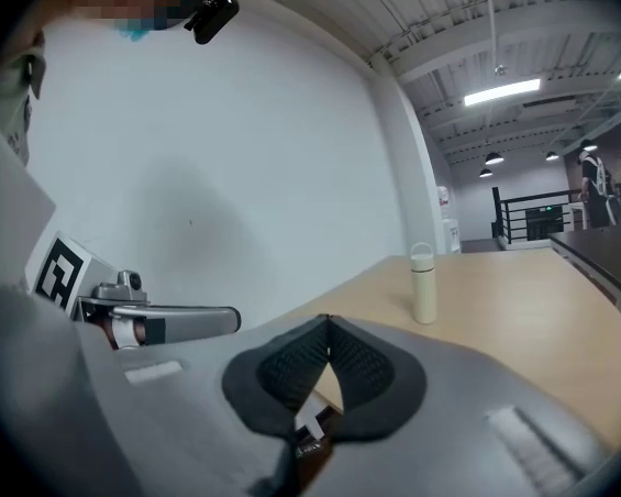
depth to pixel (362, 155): 990 mm.
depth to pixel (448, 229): 1511 mm.
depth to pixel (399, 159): 1147 mm.
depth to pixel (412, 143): 1033 mm.
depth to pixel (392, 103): 1023 mm.
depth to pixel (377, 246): 1018 mm.
